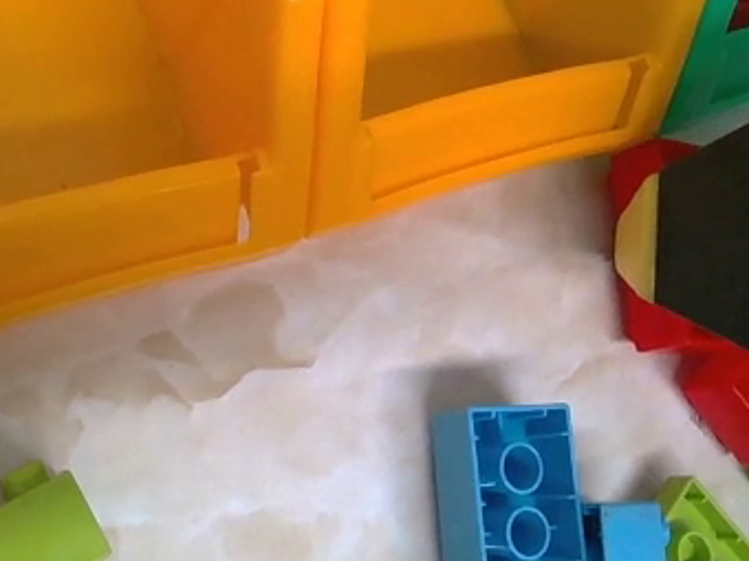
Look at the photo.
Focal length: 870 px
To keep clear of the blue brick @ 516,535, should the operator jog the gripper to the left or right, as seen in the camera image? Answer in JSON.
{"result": "left"}
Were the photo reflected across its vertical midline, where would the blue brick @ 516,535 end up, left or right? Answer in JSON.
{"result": "left"}
